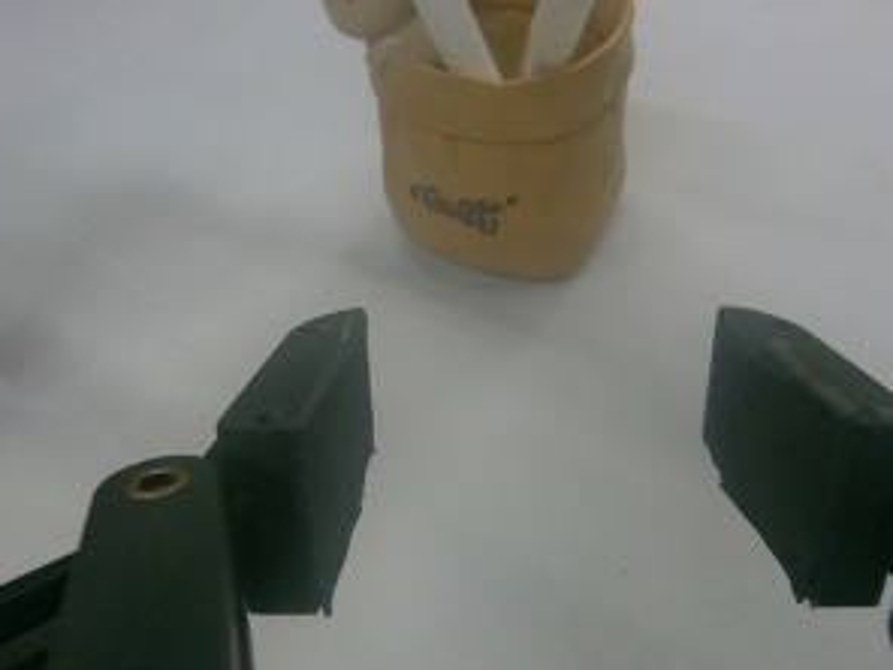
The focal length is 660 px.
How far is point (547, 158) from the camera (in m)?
0.18
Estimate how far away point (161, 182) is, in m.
0.29
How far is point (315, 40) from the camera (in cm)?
34.2
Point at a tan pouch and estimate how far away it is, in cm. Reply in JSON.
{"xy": [502, 149], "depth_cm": 18.2}
